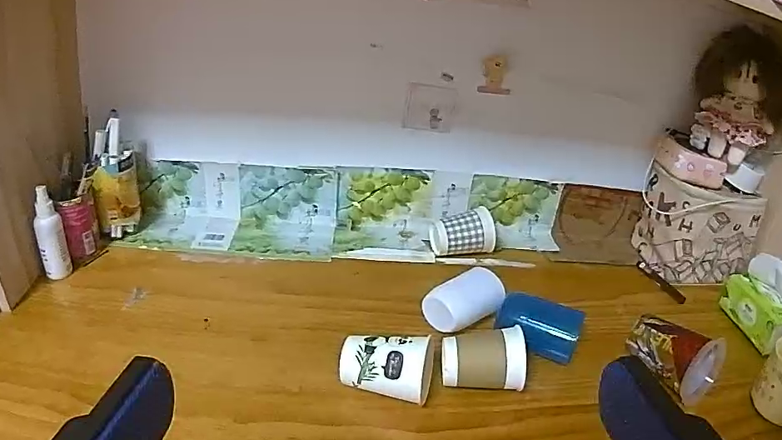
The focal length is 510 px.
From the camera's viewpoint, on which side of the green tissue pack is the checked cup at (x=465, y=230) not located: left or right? right
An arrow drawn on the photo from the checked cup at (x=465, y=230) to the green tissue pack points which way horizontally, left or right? right
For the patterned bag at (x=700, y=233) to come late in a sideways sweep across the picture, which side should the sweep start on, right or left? left
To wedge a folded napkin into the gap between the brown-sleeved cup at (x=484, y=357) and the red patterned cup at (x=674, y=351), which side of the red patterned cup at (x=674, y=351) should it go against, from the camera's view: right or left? left
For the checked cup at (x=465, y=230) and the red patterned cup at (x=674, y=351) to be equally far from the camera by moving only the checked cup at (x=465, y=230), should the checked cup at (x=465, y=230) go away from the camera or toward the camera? toward the camera
